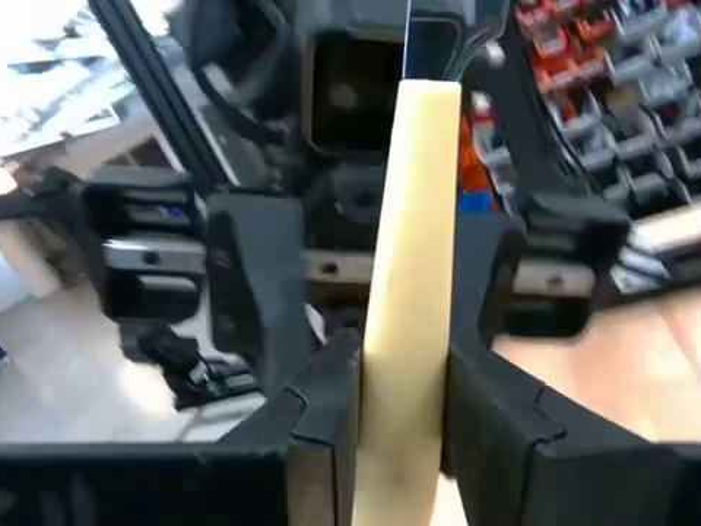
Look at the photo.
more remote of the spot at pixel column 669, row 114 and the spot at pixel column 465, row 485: the spot at pixel column 669, row 114
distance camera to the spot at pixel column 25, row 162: 436.8 cm
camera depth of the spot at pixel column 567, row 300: 18.1 cm
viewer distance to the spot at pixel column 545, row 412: 6.5 cm
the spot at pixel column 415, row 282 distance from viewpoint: 9.4 cm
